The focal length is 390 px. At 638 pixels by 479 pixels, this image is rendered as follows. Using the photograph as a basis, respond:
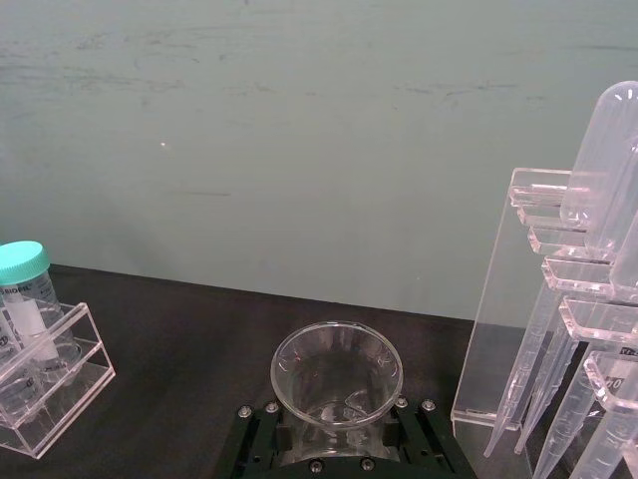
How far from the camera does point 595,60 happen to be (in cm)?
46.0

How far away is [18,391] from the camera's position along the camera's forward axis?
0.248 metres

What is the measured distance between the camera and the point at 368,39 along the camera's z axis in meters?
0.503

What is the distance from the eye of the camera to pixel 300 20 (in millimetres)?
511

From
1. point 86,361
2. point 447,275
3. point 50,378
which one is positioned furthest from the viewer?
point 447,275

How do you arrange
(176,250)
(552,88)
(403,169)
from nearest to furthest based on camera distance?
1. (552,88)
2. (403,169)
3. (176,250)

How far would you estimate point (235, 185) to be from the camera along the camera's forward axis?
673 millimetres

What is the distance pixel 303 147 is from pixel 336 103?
0.281 feet

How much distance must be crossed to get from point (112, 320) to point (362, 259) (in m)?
0.426

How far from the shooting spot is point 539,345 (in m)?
0.190

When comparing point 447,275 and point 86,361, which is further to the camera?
point 447,275

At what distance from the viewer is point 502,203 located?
577 mm

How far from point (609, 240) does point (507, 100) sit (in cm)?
44.2

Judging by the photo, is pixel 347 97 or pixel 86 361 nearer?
pixel 86 361

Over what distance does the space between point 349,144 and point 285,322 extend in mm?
321

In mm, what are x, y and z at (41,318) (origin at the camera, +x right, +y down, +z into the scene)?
(-187, 53, 264)

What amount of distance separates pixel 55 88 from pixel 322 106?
0.459 metres

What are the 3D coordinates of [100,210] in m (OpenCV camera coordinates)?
(-0.428, -0.060, 0.769)

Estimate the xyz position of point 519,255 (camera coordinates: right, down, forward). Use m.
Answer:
(0.111, 0.008, 0.213)

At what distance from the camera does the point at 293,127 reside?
0.592 m

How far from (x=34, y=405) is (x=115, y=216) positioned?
57.9 cm

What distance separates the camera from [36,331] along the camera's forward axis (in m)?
0.263

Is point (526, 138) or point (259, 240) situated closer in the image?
point (526, 138)
